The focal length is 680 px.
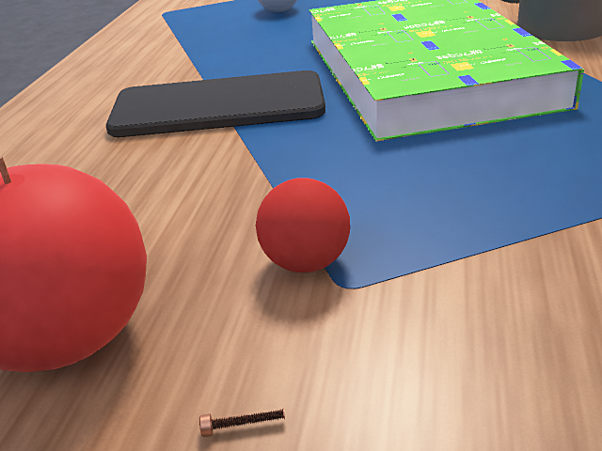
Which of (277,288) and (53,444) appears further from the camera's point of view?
(277,288)

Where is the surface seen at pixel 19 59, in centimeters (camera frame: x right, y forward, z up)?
(-107.9, 259.8, 63.6)

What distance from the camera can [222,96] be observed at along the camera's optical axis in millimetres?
472

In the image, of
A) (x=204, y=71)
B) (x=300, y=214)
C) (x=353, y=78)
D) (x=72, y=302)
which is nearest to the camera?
(x=72, y=302)

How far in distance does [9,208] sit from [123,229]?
0.133 ft

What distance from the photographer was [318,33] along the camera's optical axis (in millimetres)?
546

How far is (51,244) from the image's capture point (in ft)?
0.763

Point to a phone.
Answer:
[216, 103]

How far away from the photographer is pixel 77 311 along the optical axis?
0.239 meters

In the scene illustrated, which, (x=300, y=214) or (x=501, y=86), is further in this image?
(x=501, y=86)

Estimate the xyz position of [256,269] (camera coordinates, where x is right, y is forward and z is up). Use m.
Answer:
(-0.021, 0.319, -0.021)

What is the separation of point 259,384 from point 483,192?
0.557 ft

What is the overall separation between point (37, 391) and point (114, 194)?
0.083 m

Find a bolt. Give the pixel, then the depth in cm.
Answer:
(227, 422), 23.9 cm

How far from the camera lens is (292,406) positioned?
0.816 ft

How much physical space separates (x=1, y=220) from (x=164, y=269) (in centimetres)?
10.2

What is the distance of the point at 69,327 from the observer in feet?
0.786

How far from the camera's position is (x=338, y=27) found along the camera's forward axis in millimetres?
516

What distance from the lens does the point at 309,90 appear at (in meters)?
0.469
